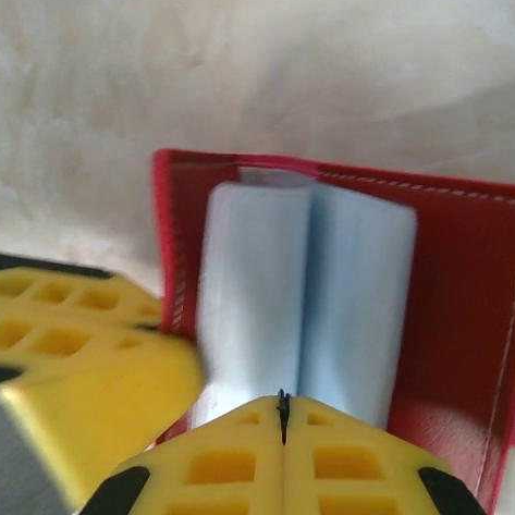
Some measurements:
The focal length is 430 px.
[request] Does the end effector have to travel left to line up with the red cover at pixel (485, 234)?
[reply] no
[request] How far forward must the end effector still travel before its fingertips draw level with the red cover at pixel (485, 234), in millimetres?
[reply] 21
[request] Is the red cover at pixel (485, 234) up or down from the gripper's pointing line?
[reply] up
